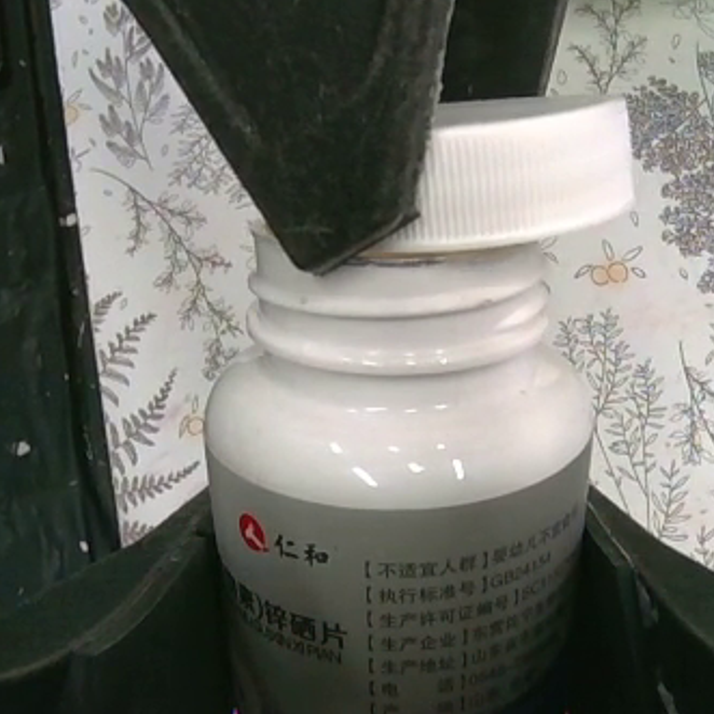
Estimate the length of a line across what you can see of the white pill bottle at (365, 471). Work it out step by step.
True span ~ 4.7 cm
Opposite edges: (208, 451), (584, 500)
Span in the image = sqrt((584 - 208)**2 + (500 - 451)**2) = 379 px
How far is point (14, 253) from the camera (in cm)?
39.1
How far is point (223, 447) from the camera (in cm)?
10.1
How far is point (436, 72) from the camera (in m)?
0.076
